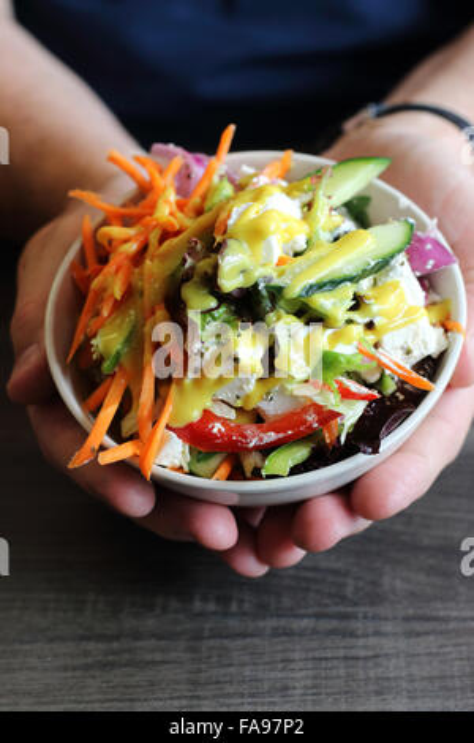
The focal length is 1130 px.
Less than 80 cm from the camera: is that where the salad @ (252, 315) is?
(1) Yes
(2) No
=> 1
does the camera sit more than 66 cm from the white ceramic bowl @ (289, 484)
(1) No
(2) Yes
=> 1
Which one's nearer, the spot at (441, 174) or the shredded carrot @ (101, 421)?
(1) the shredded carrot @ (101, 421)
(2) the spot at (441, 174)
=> 1
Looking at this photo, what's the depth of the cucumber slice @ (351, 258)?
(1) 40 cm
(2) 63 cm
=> 1
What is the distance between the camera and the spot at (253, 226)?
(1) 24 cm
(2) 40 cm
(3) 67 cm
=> 2
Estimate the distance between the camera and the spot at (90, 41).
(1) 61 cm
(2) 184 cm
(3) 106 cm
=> 1
